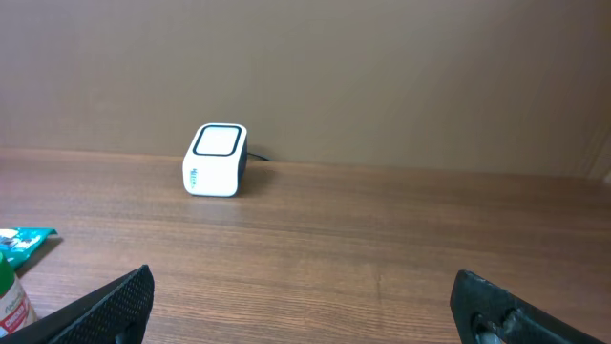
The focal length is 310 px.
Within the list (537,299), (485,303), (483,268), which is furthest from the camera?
(483,268)

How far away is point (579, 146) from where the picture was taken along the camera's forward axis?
0.573m

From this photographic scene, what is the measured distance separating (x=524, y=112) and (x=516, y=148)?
71 millimetres

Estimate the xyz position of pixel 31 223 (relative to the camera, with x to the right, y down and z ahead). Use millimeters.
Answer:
(-379, 73, 429)

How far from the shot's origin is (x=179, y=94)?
595mm

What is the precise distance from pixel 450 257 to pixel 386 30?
0.371 m

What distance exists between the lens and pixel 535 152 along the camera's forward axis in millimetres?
586

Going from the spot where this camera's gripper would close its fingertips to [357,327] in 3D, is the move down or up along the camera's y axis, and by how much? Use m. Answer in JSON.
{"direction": "down", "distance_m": 0.113}

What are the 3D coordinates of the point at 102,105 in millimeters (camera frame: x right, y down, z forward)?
(-403, -131, 619)

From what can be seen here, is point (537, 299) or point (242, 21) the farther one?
point (242, 21)

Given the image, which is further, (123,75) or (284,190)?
(123,75)

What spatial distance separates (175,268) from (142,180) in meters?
0.259

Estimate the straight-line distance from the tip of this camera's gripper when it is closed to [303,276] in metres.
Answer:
0.268

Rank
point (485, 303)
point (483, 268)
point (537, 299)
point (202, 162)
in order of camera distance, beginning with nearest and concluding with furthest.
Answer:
point (485, 303) < point (537, 299) < point (483, 268) < point (202, 162)

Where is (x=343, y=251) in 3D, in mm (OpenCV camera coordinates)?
(51, 102, 390)

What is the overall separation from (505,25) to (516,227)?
0.324 meters

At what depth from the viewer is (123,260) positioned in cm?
36.6

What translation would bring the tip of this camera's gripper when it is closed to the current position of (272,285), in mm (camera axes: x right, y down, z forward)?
(-32, 89, 241)

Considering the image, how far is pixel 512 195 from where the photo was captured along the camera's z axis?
0.530 m

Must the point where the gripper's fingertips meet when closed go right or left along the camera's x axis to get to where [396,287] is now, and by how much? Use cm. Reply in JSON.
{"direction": "right", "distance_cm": 10.3}

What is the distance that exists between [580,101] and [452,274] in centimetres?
43.7

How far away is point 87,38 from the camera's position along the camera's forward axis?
56.4 cm

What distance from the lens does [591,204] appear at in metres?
0.510

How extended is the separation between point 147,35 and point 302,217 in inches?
16.86

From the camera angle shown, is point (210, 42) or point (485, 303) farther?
point (210, 42)

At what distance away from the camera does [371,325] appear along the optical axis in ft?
0.961

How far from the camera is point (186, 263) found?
364 mm
